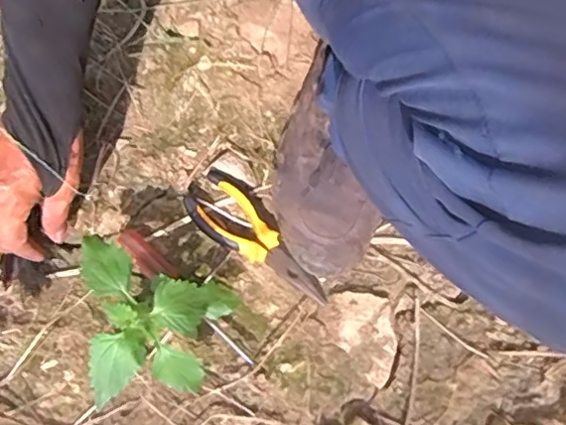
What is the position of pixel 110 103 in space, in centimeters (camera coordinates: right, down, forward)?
(-17.9, -11.3, 57.7)

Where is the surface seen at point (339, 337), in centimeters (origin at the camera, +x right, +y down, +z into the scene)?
(5.2, 11.5, 51.4)

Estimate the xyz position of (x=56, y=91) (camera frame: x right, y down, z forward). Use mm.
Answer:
(-172, -91, 421)

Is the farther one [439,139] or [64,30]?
[64,30]

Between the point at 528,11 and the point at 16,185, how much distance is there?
0.38 m

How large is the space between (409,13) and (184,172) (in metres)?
0.36

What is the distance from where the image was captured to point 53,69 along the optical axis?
1.347 feet

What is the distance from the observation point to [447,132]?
0.19m

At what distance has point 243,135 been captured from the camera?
1.801ft

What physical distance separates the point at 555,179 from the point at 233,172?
0.40m

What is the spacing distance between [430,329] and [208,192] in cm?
24.3

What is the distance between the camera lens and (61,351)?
49.4cm

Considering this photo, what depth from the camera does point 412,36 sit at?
0.21 meters

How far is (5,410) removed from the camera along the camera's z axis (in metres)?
0.50

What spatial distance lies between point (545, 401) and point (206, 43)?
477 millimetres

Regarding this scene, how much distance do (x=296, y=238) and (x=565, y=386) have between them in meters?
0.27

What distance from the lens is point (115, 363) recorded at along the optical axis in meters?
0.41

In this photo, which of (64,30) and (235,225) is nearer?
(64,30)

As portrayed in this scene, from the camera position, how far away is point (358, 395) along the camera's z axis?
50.0 centimetres

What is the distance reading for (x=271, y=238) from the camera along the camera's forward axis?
51.8cm

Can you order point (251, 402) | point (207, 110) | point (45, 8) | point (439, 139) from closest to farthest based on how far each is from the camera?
point (439, 139) < point (45, 8) < point (251, 402) < point (207, 110)

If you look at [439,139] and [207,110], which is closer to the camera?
[439,139]

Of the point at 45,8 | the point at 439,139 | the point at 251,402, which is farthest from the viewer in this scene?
the point at 251,402
